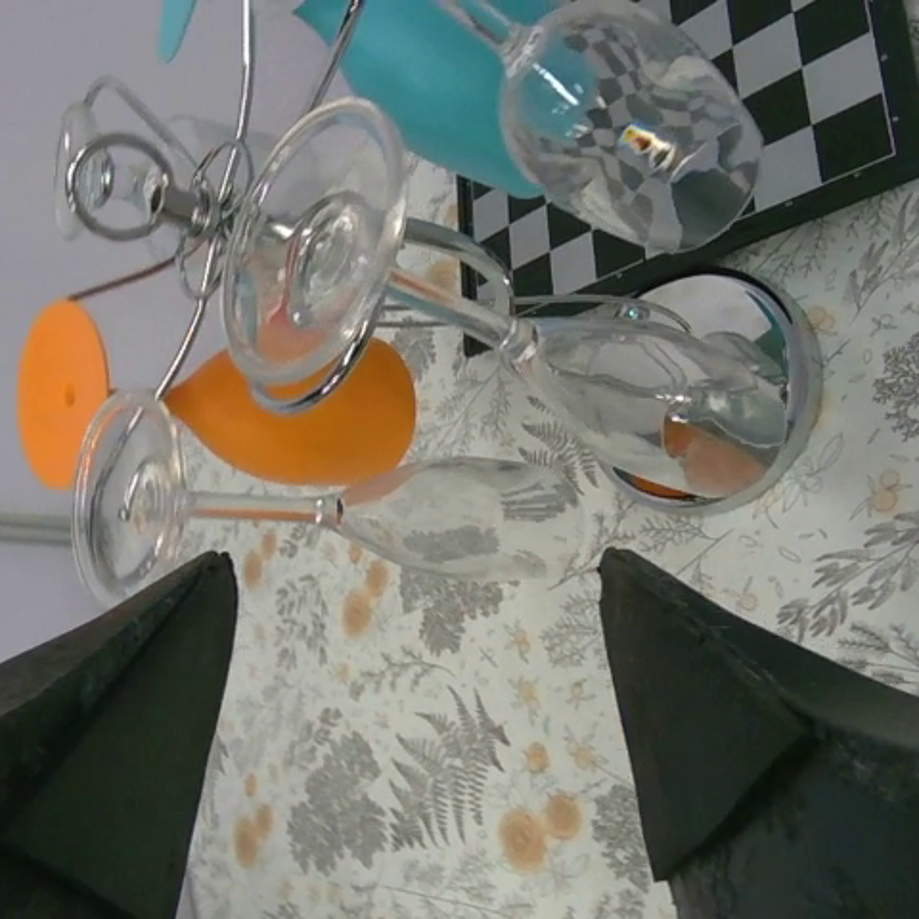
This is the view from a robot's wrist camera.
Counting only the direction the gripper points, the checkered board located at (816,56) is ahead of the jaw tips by 368 millimetres.
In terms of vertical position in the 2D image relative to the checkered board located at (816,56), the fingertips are further down.
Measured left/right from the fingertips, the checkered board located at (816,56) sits 211 millimetres to the right.
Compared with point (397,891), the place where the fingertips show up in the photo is higher.
